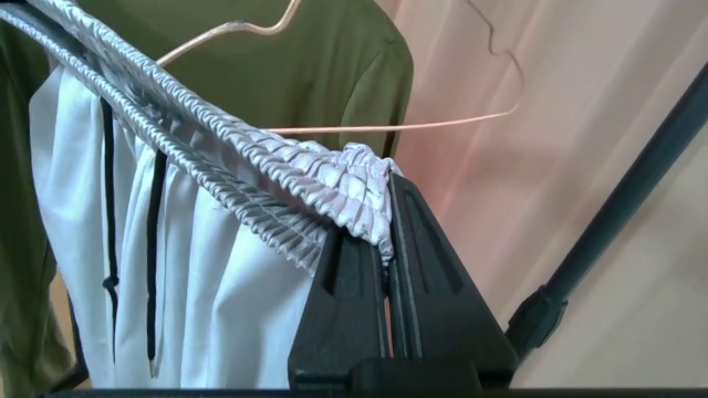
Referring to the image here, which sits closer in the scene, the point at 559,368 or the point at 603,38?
the point at 603,38

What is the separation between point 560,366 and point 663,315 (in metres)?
0.17

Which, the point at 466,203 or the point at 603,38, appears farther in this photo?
the point at 466,203

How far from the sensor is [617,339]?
53.4 cm

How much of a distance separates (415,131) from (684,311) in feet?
1.46

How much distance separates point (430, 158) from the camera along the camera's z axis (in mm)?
563

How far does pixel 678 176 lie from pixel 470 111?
263 mm

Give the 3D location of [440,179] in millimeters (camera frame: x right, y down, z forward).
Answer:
(140, -35, 568)

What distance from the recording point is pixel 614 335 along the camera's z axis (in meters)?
0.53

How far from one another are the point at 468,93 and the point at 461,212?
0.18m

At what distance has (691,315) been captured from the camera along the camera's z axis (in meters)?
0.48

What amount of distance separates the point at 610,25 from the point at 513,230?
28.3 cm

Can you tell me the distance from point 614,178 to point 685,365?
29.8cm

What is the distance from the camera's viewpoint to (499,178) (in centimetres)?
52.0

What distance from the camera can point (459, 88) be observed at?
505 mm

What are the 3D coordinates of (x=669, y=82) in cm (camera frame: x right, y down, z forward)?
(36.0, -13.6, 40.1)

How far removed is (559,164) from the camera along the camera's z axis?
1.556 ft

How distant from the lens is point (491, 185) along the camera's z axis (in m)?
0.53

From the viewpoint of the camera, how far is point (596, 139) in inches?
17.65

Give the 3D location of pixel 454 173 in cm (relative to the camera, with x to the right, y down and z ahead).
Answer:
(15.7, -4.5, 55.4)
